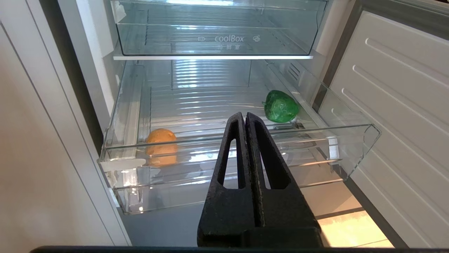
- the green bell pepper distance to camera: 55 cm.
- the green bell pepper measured width: 9 cm.
- far object the open fridge door vs the tan-brown potato: The open fridge door.
